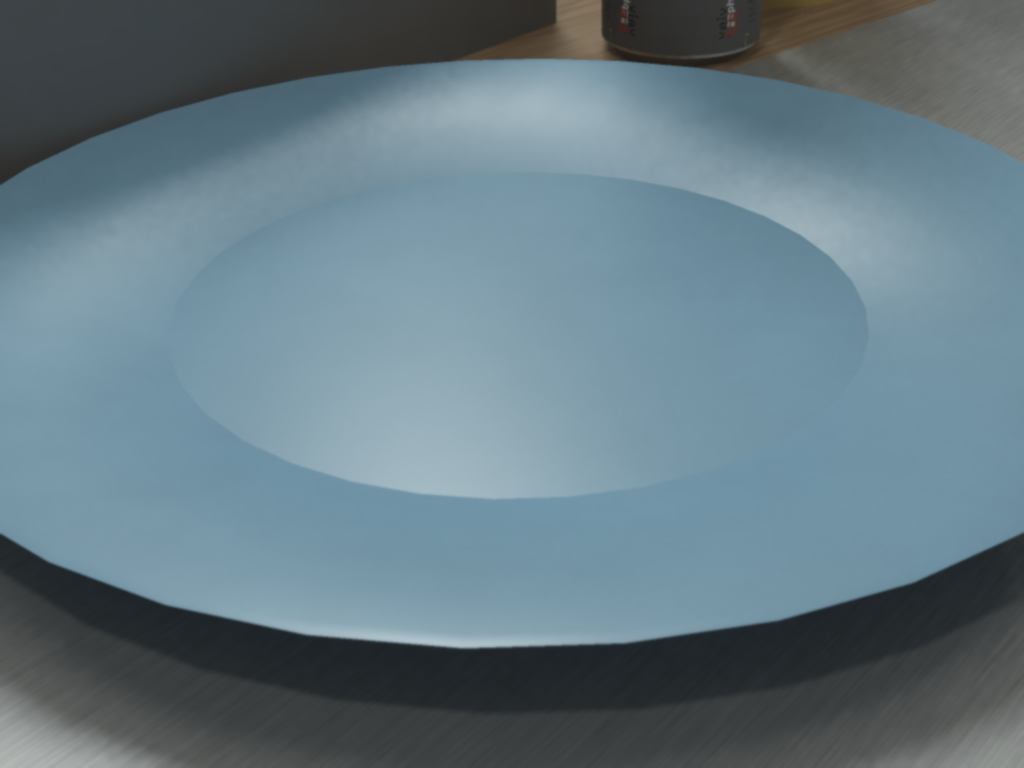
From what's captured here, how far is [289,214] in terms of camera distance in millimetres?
385

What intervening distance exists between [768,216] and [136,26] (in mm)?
174

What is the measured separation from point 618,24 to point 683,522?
0.905 ft

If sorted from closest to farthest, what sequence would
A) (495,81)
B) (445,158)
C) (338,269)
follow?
(338,269) → (445,158) → (495,81)

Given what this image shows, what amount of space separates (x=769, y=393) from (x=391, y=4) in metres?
0.225

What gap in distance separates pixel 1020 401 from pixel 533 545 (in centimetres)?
10.0

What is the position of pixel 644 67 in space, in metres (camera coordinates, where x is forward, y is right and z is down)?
(0.441, 0.039, -0.092)

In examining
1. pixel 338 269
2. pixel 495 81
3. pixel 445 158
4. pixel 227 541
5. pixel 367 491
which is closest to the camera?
pixel 227 541

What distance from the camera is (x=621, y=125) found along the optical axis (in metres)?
0.418

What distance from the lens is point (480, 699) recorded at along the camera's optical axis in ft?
0.768

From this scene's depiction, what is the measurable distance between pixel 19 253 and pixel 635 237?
0.474 feet

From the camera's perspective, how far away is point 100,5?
0.392 m

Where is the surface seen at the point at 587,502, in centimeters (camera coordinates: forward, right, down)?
(27.0, 1.3, 2.1)

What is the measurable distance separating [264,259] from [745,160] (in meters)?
0.129

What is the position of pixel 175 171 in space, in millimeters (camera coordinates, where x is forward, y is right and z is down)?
(390, -87, -55)

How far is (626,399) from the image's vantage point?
30.3cm

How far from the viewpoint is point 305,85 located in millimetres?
433

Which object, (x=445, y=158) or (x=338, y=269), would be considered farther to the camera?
(x=445, y=158)

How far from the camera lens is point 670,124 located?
0.417m

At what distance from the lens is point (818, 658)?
0.241 m

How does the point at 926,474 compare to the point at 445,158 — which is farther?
the point at 445,158

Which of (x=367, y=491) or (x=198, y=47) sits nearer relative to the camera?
(x=367, y=491)

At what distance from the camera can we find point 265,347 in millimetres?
324
